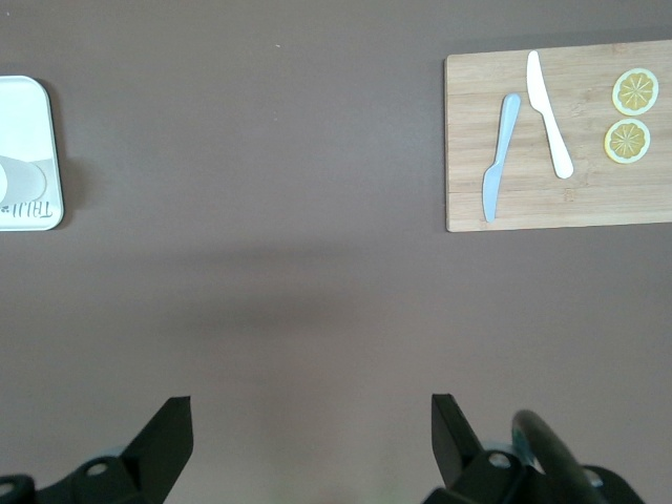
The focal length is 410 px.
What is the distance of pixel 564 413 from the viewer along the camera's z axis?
2.054ft

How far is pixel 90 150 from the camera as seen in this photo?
0.595 metres

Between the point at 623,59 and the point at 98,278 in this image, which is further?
the point at 98,278

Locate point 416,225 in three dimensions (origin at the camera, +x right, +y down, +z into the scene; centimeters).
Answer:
(11.3, -4.1, 59.1)

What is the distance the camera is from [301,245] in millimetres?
604

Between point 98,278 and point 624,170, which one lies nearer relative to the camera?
point 624,170

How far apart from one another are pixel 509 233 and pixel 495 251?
0.033m

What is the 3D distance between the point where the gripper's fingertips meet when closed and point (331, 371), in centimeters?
48.5

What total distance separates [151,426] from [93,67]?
625 mm

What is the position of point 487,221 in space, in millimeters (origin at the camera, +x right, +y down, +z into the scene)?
(211, -46, 573)

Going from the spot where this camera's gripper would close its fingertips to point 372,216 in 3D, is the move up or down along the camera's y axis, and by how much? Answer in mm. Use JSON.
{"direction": "up", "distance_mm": 113}

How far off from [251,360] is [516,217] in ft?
1.472

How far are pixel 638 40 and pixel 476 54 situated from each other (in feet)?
0.702

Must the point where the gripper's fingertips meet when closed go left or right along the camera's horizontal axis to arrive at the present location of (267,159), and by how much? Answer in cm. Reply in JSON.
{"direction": "left", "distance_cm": 9.2}

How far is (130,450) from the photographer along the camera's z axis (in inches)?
4.49

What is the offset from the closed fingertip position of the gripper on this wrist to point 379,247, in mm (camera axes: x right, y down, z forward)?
(71, -69, 435)

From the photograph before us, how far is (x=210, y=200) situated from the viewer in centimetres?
59.9

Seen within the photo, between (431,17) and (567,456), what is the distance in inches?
22.71

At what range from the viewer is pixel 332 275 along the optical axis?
0.609 metres

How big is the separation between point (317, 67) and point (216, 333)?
421 millimetres

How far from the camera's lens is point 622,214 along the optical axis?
56.8 cm

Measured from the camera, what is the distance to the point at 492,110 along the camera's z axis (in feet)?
1.803

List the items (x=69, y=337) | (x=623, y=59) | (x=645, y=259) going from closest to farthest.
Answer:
(x=623, y=59) → (x=645, y=259) → (x=69, y=337)

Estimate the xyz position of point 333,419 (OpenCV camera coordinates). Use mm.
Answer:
(-8, 264, 646)

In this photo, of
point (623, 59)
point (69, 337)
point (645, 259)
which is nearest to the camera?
point (623, 59)

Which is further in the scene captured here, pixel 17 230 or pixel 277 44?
pixel 17 230

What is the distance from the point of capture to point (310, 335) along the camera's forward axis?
62.5cm
